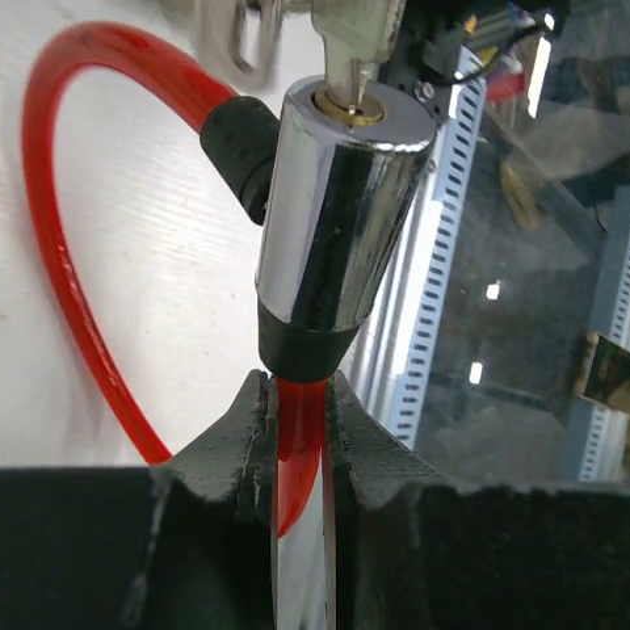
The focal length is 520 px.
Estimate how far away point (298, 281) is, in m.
0.093
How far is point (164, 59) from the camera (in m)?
0.126
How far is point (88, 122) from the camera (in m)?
0.250
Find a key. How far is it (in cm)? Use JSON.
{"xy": [357, 29], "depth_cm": 7.1}
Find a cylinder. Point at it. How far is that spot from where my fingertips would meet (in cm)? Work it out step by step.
Where the fingertips would meet: pixel (304, 382), depth: about 14.9 cm
Cylinder: pixel (348, 169), depth: about 7.7 cm
Ahead = object depth - fingertip depth = 7.7 - 14.9 = -7.2 cm
Right of the fingertips: about 0.7 cm
Down from the fingertips: about -4.1 cm
Straight-line distance = sqrt(ahead^2 + right^2 + down^2) = sqrt((-7.2)^2 + 0.7^2 + (-4.1)^2) = 8.3 cm
